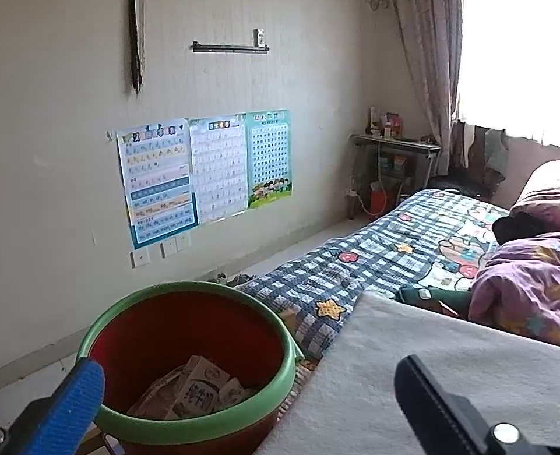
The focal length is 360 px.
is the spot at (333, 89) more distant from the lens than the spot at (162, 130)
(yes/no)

Yes.

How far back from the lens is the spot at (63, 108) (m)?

Around 1.2 meters.

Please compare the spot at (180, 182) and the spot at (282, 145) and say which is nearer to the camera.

The spot at (180, 182).

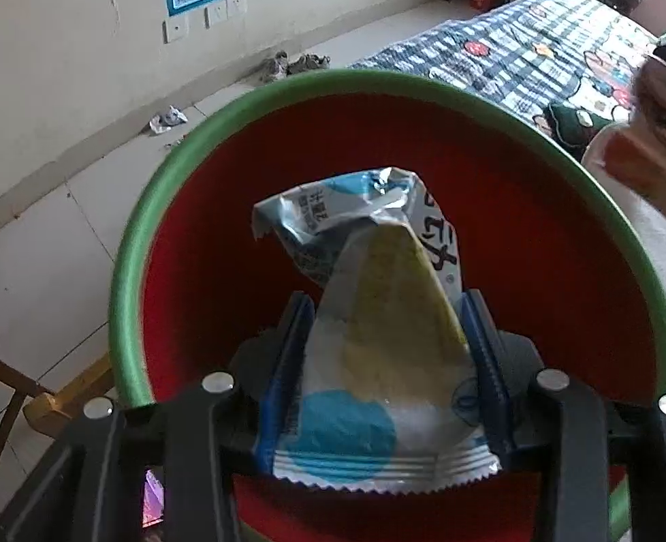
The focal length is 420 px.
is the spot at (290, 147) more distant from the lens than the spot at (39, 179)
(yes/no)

No.

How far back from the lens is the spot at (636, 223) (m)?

Around 0.2 meters.

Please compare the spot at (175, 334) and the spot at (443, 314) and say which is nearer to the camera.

The spot at (443, 314).

